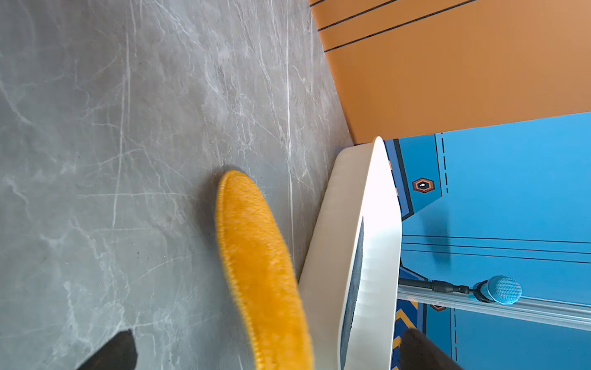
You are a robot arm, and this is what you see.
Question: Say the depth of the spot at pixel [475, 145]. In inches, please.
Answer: 21.6 inches

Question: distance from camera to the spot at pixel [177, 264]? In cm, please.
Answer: 19.9 centimeters

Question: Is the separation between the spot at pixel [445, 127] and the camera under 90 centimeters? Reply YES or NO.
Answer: YES

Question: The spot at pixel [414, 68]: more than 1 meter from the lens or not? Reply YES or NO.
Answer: NO

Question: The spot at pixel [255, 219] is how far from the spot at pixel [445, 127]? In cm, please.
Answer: 45.4 centimeters

